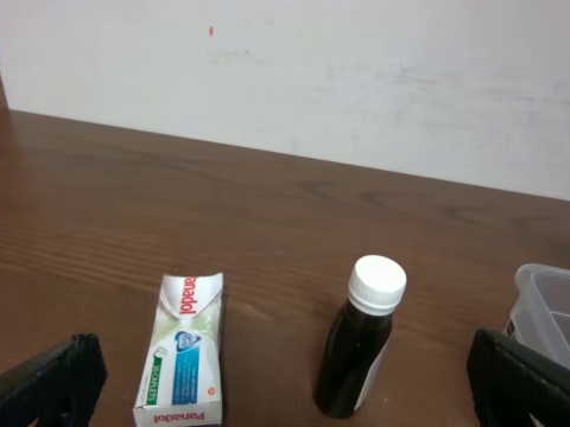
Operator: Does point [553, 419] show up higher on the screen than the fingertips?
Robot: no
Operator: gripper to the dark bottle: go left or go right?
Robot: right
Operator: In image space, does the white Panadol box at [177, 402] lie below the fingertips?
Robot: yes
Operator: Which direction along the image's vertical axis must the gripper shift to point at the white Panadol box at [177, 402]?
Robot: down
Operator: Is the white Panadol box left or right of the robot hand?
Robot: left
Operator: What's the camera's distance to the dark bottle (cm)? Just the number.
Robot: 22.0
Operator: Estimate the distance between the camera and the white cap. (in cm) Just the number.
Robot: 21.3
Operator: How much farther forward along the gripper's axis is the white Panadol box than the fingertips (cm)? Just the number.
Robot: 8.2
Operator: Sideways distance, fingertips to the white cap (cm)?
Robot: 5.6 right
